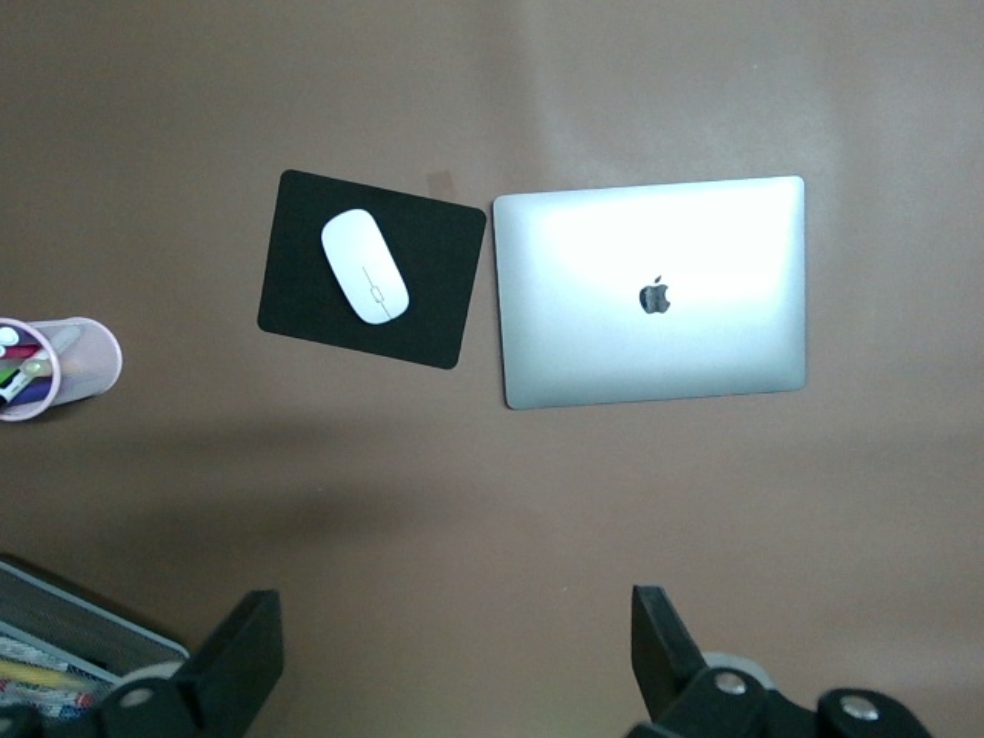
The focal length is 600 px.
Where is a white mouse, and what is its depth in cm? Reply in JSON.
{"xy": [357, 249], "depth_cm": 56.8}
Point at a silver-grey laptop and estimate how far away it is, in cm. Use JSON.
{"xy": [661, 291], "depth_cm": 58.4}
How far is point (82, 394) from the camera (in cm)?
57.1
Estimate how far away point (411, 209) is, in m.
0.581
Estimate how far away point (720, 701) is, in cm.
9.9
